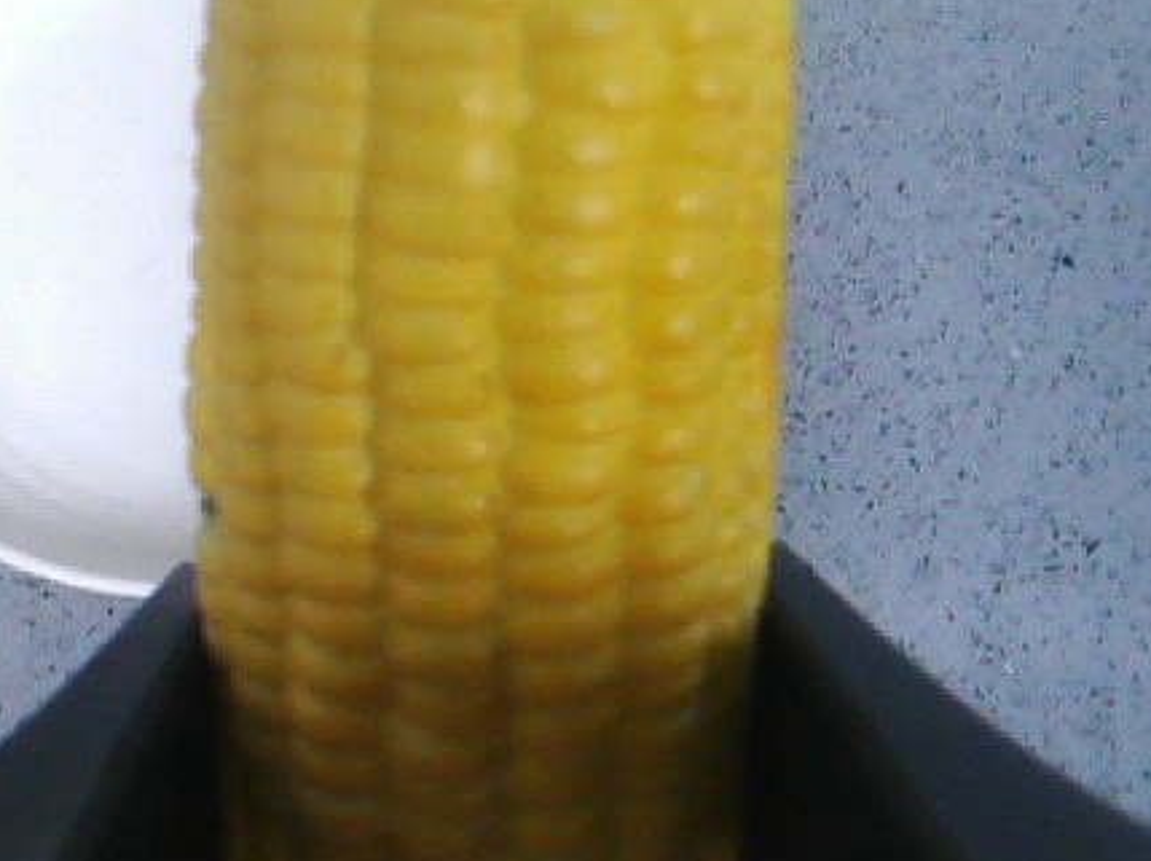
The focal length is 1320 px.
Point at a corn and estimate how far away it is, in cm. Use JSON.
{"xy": [497, 111], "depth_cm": 8.5}
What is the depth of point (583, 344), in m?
0.09
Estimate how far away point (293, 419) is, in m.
0.09
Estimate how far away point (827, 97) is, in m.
0.35
